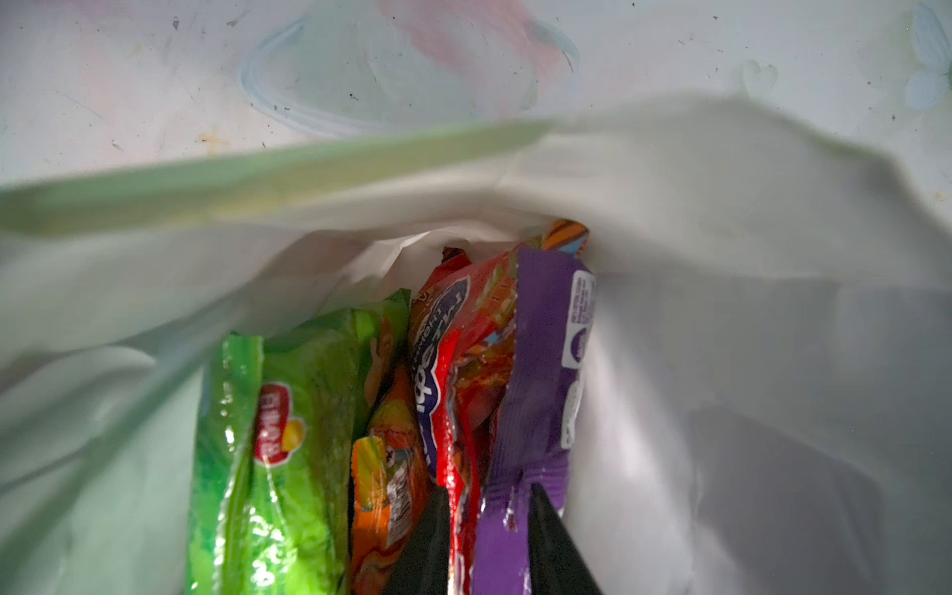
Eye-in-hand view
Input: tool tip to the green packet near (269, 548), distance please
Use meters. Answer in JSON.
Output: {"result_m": 0.058}
